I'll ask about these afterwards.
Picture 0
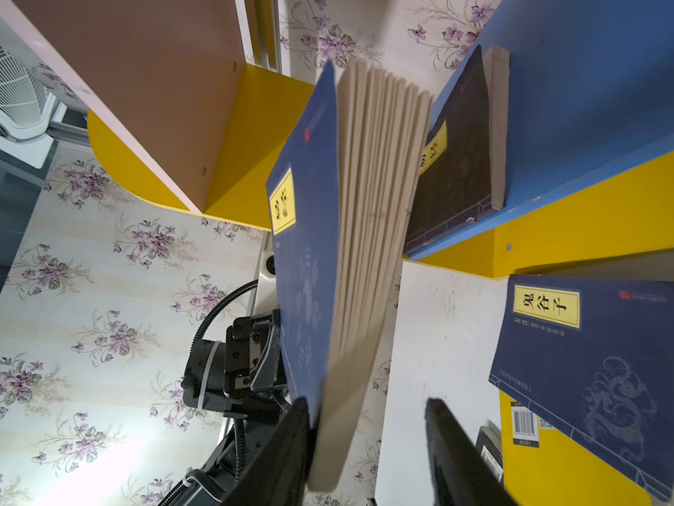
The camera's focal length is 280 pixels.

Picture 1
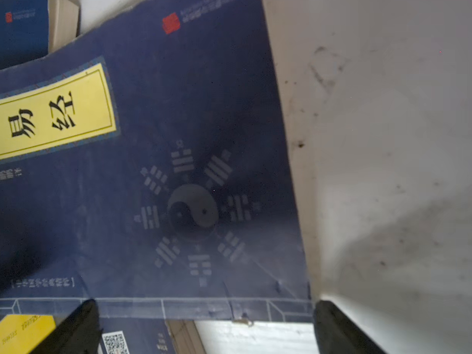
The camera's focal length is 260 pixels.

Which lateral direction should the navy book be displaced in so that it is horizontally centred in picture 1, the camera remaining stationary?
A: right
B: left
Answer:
A
